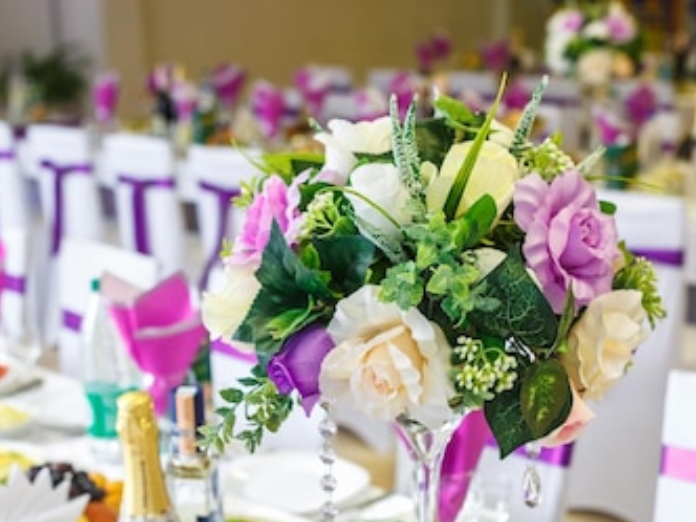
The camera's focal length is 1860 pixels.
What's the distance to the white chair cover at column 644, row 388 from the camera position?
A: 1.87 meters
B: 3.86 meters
B: 3.86 meters
